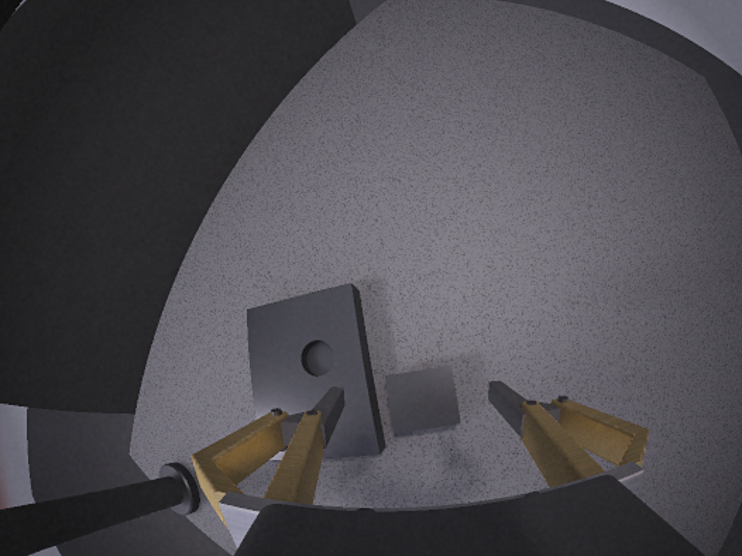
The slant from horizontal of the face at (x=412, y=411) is 0°.
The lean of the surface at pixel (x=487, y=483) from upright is 90°.
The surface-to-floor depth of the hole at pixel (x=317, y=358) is 1.5 centimeters.
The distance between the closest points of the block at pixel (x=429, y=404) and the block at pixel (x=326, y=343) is 1.9 centimeters.
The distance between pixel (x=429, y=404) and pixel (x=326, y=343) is 13.4 centimeters.
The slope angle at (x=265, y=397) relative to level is 0°.
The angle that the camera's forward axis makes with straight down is 24°.
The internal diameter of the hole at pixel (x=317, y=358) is 4.0 centimeters.
